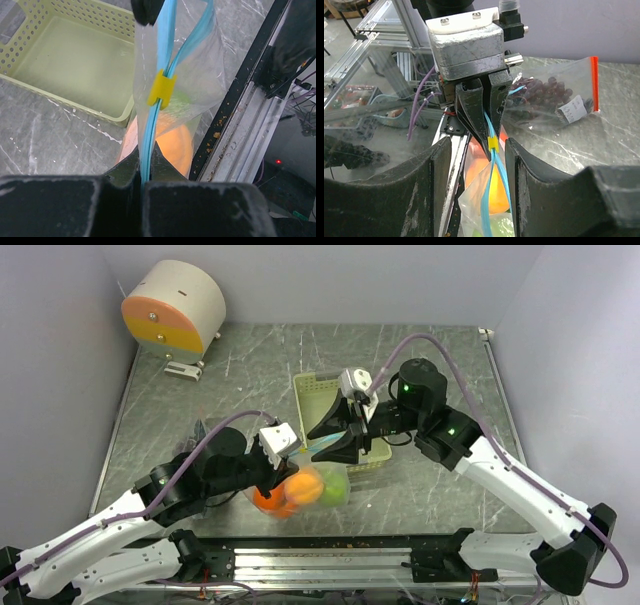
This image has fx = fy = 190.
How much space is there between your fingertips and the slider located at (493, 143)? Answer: It's 3.0 centimetres.
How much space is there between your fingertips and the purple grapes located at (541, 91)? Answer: It's 32.8 centimetres.
